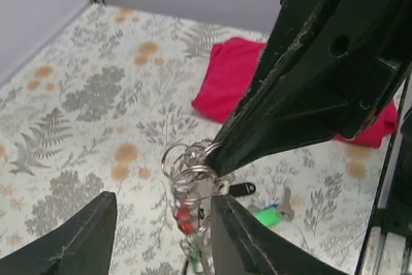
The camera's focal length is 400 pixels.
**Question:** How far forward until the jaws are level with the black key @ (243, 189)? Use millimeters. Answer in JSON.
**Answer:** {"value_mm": 245}

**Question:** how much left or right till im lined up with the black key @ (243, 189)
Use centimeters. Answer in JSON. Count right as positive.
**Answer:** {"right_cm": 10.8}

